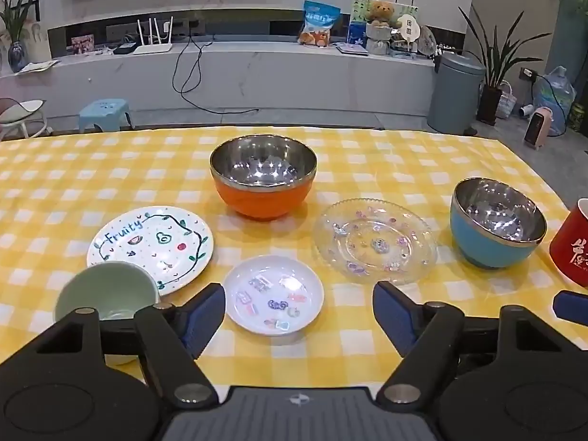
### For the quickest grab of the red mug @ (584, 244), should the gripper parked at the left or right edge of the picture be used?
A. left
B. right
B.

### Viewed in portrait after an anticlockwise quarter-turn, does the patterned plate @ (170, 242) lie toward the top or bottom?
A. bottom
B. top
A.

